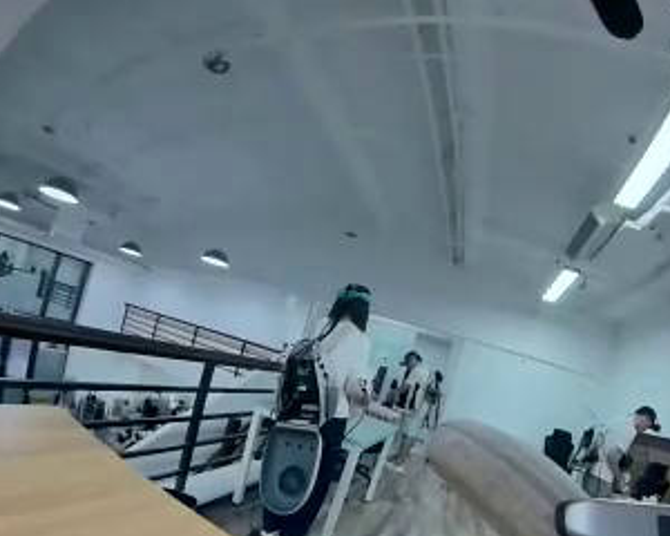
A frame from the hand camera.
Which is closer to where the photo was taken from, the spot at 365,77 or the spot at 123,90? spot at 365,77
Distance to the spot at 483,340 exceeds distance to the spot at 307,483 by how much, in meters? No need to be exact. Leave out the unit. 3.7
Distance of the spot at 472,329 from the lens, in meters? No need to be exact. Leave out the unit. 5.2
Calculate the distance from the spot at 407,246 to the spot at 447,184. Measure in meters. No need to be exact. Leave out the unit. 2.1
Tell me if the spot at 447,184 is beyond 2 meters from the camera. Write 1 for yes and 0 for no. 1
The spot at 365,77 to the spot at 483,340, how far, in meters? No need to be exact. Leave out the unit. 4.1
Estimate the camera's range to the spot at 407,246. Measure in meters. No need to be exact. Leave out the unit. 5.8
